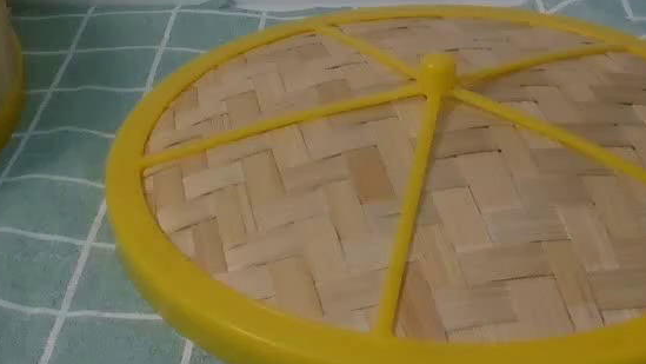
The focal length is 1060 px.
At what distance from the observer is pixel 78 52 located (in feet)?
1.758

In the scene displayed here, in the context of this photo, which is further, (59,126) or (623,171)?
(59,126)

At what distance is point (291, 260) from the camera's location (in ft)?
1.182

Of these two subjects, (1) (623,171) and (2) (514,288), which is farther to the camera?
(1) (623,171)

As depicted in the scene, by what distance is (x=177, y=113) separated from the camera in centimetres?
45.0

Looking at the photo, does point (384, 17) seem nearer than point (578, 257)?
No

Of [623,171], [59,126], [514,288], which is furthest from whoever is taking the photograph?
[59,126]

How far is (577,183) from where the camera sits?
1.252ft

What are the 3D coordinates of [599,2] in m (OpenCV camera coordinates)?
(0.141, -0.092, 0.567)

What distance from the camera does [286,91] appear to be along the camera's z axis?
443 millimetres

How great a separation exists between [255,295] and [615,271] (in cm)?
11.7

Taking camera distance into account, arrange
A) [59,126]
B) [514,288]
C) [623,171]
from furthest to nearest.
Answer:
[59,126] > [623,171] > [514,288]

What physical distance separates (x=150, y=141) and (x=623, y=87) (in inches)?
7.52

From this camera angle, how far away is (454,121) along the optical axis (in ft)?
1.323

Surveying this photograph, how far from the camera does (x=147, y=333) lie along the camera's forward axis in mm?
362

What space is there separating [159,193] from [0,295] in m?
0.070

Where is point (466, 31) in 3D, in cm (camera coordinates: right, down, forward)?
(6.4, -6.8, 49.0)

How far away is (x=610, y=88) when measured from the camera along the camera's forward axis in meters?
0.438

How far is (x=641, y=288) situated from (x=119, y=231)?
0.180 metres

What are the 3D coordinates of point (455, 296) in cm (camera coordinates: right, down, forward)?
(4.2, 3.6, 34.4)

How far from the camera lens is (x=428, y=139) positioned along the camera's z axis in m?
0.394

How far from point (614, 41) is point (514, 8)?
3.65 inches

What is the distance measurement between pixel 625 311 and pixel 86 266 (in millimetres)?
190
